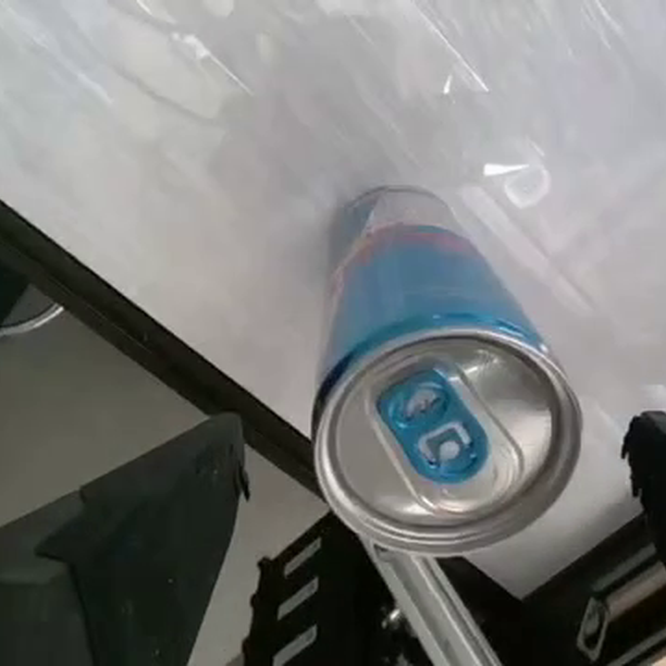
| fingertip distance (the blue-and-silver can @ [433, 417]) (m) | 0.01 |
